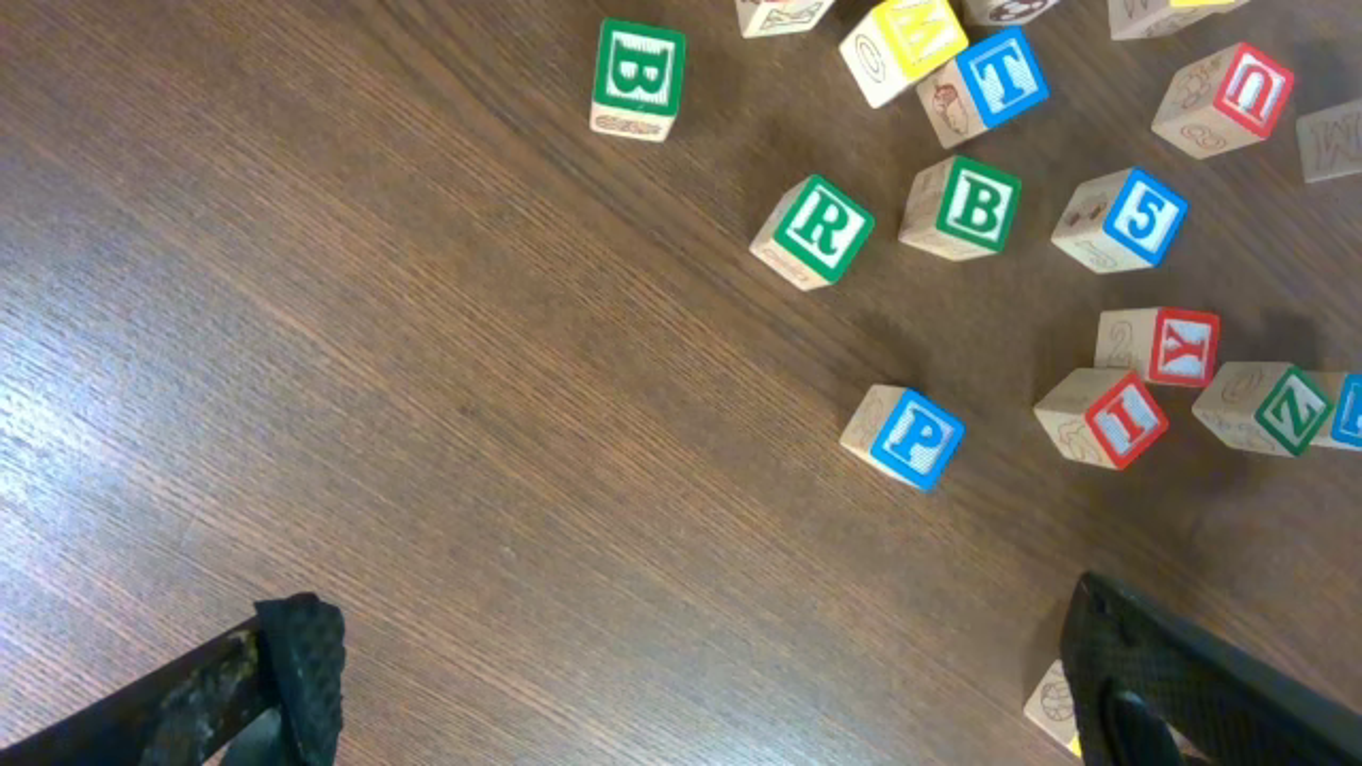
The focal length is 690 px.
I'm curious how wide the green block @ (824,226) is. [millimeters] Tell me briefly. 29 millimetres, roughly.
Would the wooden block @ (1103,422) make it through a 20 millimetres-wide passage? Reply YES or NO. NO
From where this photo was taken, how far away is the yellow block @ (909,39)? [millimeters] Answer in a sentence. It's 256 millimetres away.
Depth estimate for the wooden block @ (1103,422), please. [millimeters] Tell me briefly. Estimated at 277 millimetres.
